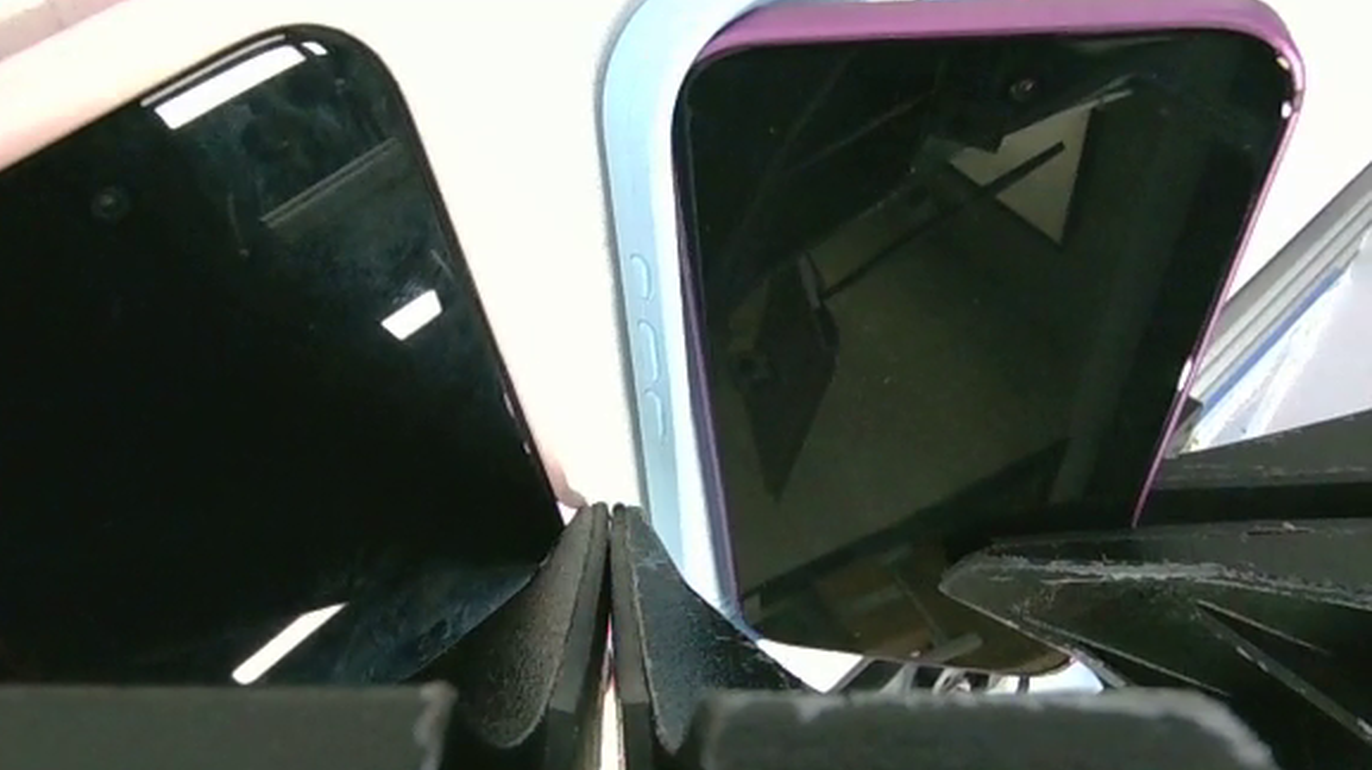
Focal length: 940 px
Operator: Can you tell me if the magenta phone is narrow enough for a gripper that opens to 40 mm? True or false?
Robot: False.
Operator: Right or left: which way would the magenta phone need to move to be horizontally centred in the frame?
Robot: Left.
